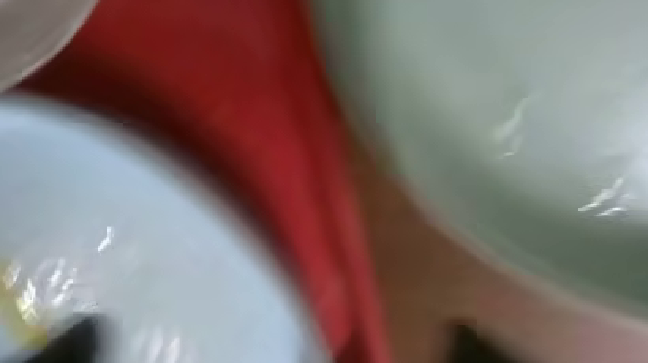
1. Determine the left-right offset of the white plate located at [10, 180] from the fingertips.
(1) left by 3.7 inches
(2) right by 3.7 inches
(1)
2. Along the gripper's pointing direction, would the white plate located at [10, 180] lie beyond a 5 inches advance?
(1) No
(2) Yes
(1)
